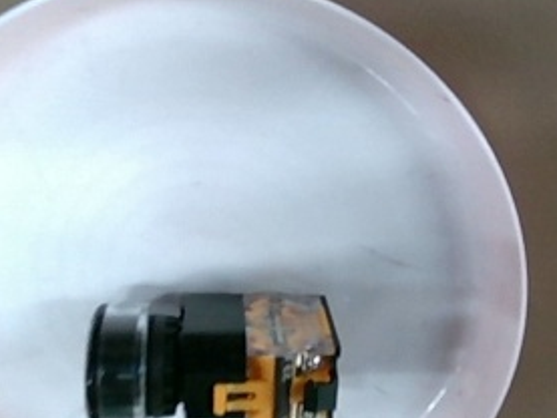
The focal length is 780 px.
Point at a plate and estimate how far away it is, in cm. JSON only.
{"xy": [145, 135], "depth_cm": 22.3}
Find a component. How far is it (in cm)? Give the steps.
Pixel: (248, 360)
Opposite edges: (87, 367), (334, 367)
Apparent size = 334 - 87 = 247 px
Real size: about 6.5 cm
Depth = focal length * real size / apparent size = 780 * 6.5 / 247 = 20.5 cm
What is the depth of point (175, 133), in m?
0.222
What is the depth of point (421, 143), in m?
0.217
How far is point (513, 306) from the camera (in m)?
0.216
